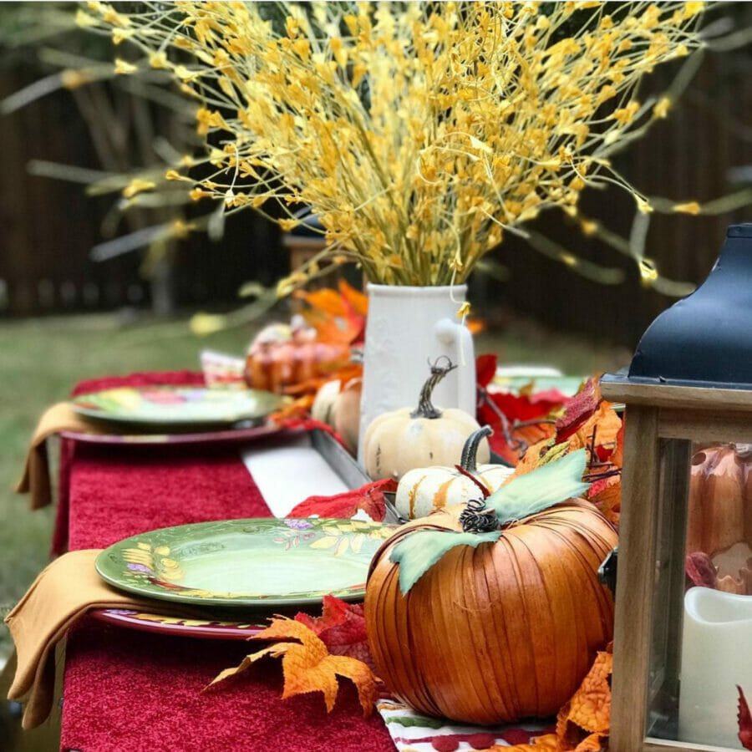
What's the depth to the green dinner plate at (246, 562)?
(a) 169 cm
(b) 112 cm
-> (a)
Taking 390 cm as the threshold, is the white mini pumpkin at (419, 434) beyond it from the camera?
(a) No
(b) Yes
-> (a)
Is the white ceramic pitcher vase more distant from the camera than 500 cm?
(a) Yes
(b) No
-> (b)
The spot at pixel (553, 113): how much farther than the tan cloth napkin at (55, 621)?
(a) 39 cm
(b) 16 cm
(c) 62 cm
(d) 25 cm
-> (a)
